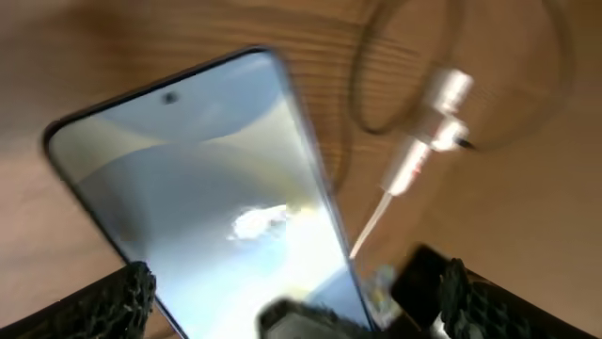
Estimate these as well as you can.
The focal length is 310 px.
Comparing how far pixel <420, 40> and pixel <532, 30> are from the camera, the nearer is pixel <420, 40>.
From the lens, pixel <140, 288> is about 8.9cm away.
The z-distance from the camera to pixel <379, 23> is 27.8cm.
